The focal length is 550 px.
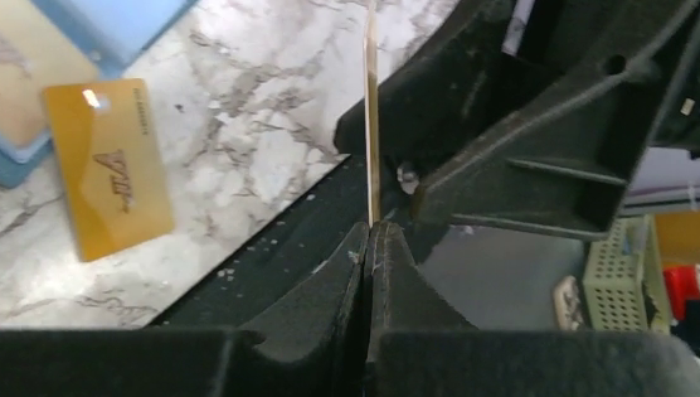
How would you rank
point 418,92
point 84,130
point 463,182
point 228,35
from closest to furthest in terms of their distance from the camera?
point 463,182 → point 418,92 → point 84,130 → point 228,35

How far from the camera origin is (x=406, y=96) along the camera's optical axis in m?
0.221

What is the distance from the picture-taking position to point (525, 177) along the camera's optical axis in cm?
18.4

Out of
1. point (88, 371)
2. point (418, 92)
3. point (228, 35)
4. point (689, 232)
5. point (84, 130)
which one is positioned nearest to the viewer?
point (88, 371)

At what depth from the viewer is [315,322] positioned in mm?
82

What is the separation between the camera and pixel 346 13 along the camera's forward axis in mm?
454

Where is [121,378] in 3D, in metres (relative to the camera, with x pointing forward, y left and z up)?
(0.034, 0.013, -0.010)

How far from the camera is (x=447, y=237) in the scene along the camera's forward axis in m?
0.541

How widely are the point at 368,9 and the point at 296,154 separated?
17.0 cm

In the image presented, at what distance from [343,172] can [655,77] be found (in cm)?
27.9

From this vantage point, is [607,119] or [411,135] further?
[411,135]

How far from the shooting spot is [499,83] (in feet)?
0.801

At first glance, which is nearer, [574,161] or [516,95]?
[574,161]

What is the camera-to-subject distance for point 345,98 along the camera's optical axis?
1.456 feet

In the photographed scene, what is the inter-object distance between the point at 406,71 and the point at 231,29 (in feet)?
0.597

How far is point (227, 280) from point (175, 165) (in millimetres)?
76

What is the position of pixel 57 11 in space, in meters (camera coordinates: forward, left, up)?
(0.265, 0.138, 0.089)

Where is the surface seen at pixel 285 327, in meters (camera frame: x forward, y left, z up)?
(0.080, 0.009, -0.018)

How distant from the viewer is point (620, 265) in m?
0.795

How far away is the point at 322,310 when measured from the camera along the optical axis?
8.7cm

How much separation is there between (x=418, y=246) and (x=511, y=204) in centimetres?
31.3

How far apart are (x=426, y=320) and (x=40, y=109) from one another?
24.0 centimetres

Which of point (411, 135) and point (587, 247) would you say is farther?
point (587, 247)
